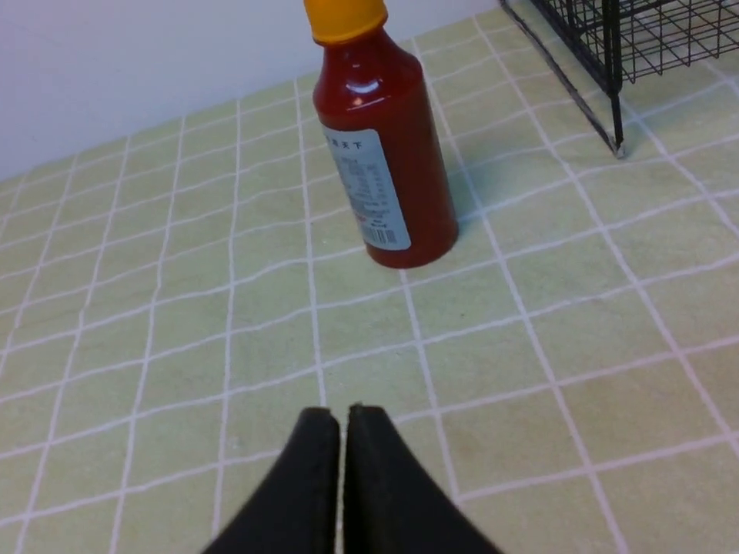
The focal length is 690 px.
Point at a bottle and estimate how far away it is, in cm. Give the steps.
Position in the image: (369, 93)
Endpoints: (327, 141), (432, 116)
Apparent size = √((432 − 327)² + (141 − 116)²) = 108 px
Physical size ≈ 4.8 cm
Distance from the camera = focal length × physical size / apparent size = 690 × 4.8 / 108 = 30.7 cm
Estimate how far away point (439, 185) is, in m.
0.331
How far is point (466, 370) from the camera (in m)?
0.296
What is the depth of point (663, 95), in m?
0.389
